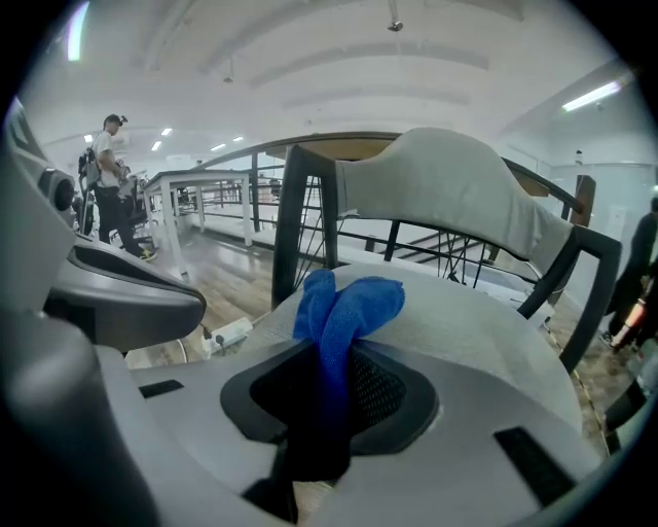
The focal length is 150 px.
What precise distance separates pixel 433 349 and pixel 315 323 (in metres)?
0.121

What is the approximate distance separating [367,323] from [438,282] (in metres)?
0.241

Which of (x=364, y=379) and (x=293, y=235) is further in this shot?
(x=293, y=235)

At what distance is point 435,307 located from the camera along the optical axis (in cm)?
18.9

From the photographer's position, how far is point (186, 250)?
1347 millimetres

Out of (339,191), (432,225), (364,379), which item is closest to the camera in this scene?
(364,379)

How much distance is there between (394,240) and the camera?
1.087 m

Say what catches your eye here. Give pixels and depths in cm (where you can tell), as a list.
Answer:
- grey backrest [453, 196]: 30.6 cm
- cloth [344, 309]: 10.4 cm
- seat [494, 330]

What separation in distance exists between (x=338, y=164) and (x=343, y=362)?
0.291 meters

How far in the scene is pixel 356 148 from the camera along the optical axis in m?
0.417

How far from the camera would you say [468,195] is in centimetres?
28.7

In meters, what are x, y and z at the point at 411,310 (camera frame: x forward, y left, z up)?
(0.182, -0.104, -0.061)

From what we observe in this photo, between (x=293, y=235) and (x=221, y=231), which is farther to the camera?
(x=221, y=231)

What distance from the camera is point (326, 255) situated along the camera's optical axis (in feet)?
1.091

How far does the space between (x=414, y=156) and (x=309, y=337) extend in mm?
429

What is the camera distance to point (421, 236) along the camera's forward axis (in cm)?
227.4

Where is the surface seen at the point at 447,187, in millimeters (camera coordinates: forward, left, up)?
(306, -287, 182)

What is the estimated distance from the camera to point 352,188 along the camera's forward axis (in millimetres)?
289
